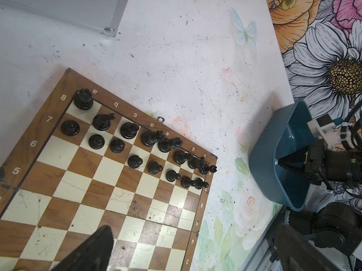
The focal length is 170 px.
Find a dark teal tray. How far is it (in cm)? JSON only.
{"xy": [269, 161], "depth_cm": 33.0}
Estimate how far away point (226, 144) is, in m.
0.34
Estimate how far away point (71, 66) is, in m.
0.20
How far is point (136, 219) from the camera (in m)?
0.21
